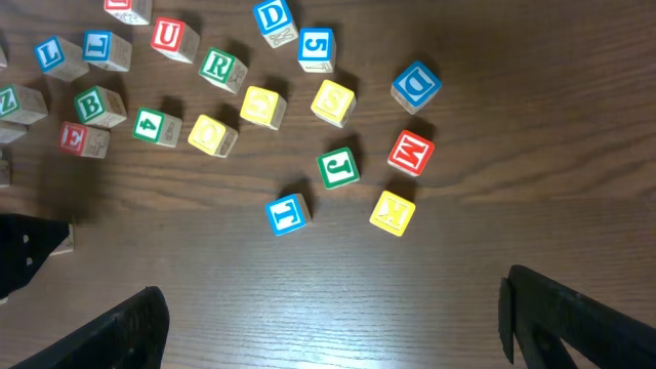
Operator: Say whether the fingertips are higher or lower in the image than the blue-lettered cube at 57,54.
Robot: lower
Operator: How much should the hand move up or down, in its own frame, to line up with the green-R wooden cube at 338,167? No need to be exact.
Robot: down: 4 centimeters
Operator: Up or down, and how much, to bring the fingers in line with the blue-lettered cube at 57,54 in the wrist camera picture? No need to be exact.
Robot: up: 5 centimeters
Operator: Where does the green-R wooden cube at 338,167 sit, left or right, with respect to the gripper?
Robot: right
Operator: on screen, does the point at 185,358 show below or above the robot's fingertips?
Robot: below
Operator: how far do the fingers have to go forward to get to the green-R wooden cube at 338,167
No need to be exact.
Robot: 20 centimeters
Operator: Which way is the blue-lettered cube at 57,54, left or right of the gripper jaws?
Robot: left
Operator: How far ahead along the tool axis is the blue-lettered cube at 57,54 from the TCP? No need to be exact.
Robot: 29 centimeters
